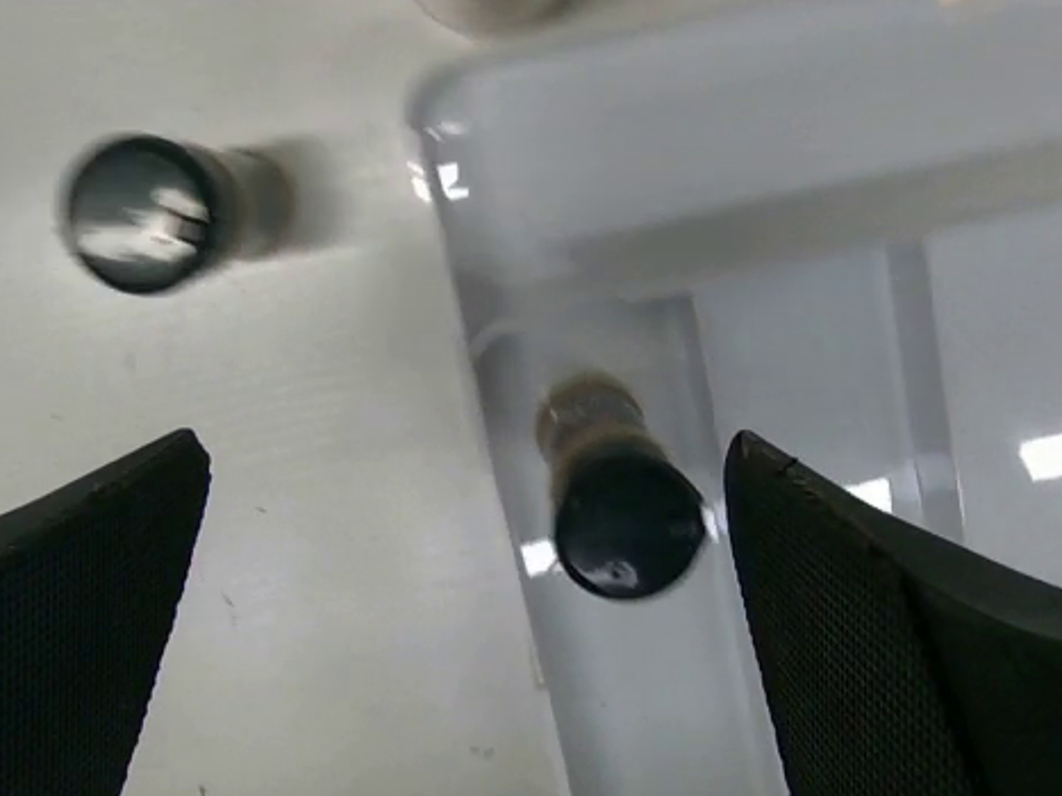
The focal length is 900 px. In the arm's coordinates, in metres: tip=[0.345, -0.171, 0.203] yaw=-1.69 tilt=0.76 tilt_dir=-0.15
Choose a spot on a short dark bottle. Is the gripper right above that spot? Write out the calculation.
Short dark bottle: at (628, 515)
Where the gripper would land: (466, 325)
Error right in the picture: about 0.044 m
Error up in the picture: about -0.039 m
Picture right, in the arm's axes = (cos(yaw), sin(yaw)) = (cos(-1.69), sin(-1.69)) = (-0.119, -0.993)
Picture up, in the arm's axes = (-sin(yaw), cos(yaw)) = (0.993, -0.119)
Move = error right * picture right + error up * picture up = 0.044 * (-0.119, -0.993) + (-0.039) * (0.993, -0.119) = (-0.044, -0.039) m
New position = tip + move = (0.345, -0.171) + (-0.044, -0.039) = (0.301, -0.210) m
Length of the move = sqrt((-0.044)^2 + (-0.039)^2) = 0.059 m
Lined up (within 0.02 m)? 0.059 >= 0.02, so no
